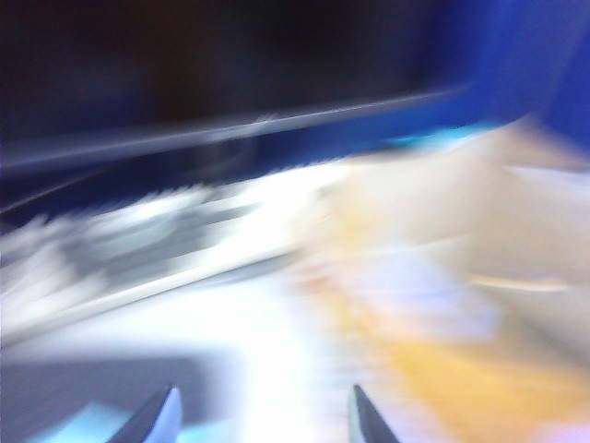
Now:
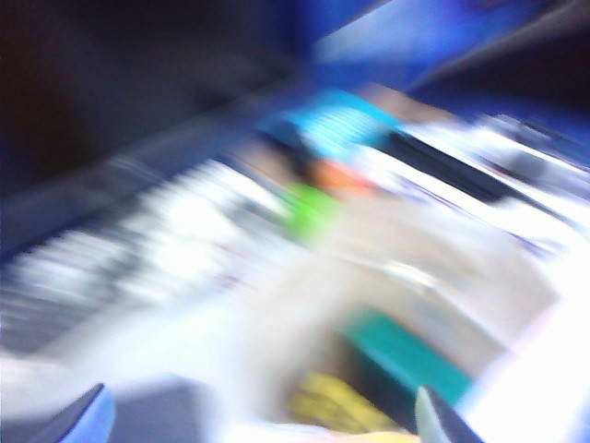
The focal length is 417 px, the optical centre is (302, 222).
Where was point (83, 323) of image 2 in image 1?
[125, 278]
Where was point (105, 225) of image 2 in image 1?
[170, 192]
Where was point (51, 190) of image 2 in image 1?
[123, 131]
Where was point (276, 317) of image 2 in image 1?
[322, 317]
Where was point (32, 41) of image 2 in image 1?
out of view
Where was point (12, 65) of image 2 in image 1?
out of view
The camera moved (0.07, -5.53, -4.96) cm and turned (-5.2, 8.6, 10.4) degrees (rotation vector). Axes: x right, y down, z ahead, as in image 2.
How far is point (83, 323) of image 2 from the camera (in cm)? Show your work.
Match in image 1: (125, 278)
Lens distortion: small
Without the rotation = (125, 278) rotated by (5.2, -8.6, -10.4) degrees = (59, 282)
Parallax in y = 282 - 323 = -41 px
Pixels from centre = 282 - 222 = 60 px
Depth = (focal length * move down - pixels from centre * move ahead) / parallax = (417 * (-5.53) - 60 * (-4.96)) / (-41) = (-2306.01 - (-297.6)) / (-41) = -2008.41 / (-41) = 49.0 cm
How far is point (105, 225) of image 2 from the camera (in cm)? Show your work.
Match in image 1: (170, 192)
Lens distortion: small
Without the rotation = (170, 192) rotated by (5.2, -8.6, -10.4) degrees = (89, 183)
Parallax in y = 183 - 225 = -42 px
Pixels from centre = 183 - 222 = -39 px
Depth = (focal length * move down - pixels from centre * move ahead) / parallax = (417 * (-5.53) - (-39) * (-4.96)) / (-42) = (-2306.01 - 193.44) / (-42) = -2499.45 / (-42) = 59.5 cm
